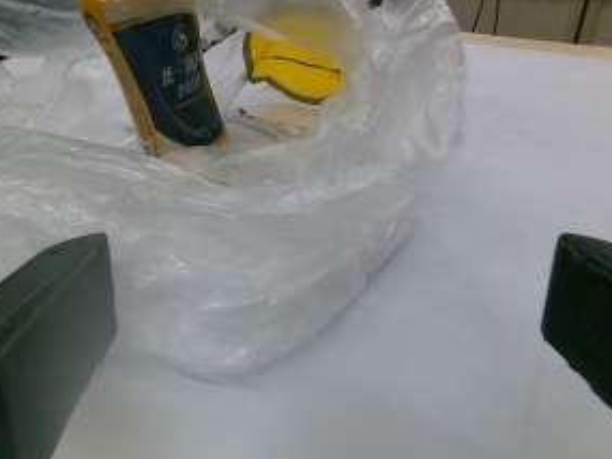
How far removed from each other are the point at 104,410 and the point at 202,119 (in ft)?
0.54

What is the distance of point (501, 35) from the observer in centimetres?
144.4

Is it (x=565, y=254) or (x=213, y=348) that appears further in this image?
(x=213, y=348)

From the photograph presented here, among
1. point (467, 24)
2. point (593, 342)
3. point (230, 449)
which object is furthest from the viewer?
point (467, 24)

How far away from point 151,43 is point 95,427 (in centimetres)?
18.1

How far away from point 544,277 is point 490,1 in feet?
4.75

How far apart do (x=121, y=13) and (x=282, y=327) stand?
0.17 meters

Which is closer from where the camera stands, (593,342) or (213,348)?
(593,342)

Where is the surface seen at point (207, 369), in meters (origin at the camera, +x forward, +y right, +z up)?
(0.195, -0.042, -0.059)

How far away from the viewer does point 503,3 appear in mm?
1388

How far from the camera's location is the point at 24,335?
64 mm

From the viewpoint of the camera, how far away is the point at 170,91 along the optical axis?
251 mm

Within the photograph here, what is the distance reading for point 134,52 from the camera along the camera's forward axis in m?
0.23

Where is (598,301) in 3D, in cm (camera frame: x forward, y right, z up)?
(7.4, 4.5, -1.1)

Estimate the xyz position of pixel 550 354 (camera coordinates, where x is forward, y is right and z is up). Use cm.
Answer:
(19.0, 9.7, -5.0)

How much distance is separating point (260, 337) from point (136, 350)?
0.200 feet

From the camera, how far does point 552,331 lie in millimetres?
83

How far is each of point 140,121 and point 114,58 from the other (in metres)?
0.04

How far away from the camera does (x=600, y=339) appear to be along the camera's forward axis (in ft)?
0.24

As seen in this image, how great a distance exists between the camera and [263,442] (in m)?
0.18

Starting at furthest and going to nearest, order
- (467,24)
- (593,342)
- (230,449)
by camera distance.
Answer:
1. (467,24)
2. (230,449)
3. (593,342)

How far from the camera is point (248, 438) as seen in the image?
179 mm
